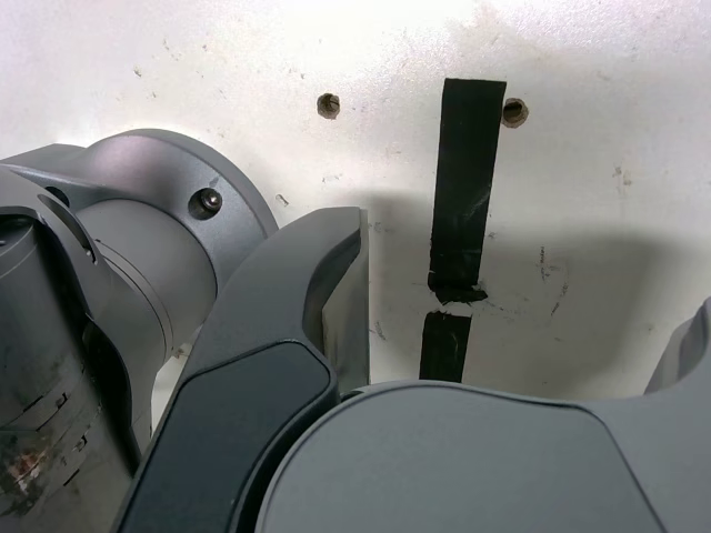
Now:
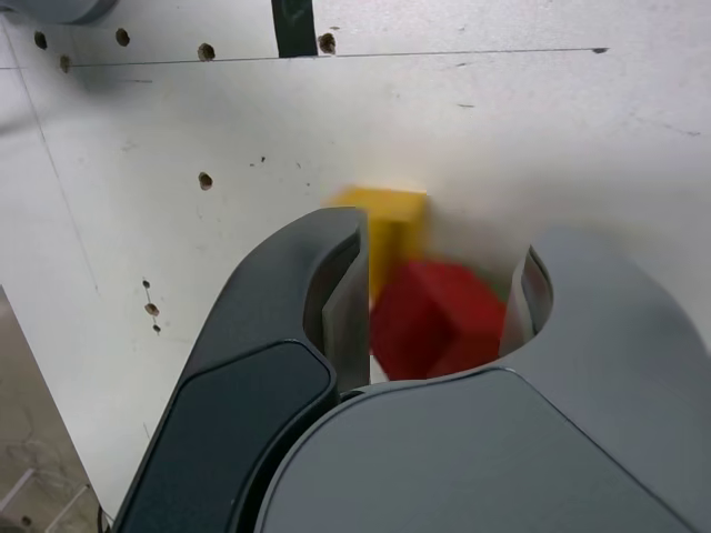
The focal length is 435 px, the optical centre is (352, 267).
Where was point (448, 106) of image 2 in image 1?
hidden
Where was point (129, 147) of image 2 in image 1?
hidden
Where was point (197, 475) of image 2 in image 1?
on the gripper
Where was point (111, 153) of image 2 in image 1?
hidden
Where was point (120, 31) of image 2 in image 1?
hidden
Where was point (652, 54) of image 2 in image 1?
out of view
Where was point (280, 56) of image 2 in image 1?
hidden
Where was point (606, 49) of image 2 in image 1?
out of view
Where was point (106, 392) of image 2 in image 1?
out of view
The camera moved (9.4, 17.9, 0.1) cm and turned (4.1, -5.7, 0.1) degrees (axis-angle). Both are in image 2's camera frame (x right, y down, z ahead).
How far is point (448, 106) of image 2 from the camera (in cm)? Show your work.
Same point in image 1: hidden, so can't triangulate
Depth by eye ≈ 18.5 cm
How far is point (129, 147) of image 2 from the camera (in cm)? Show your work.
Same point in image 1: hidden, so can't triangulate
Depth by eye ≈ 25.1 cm
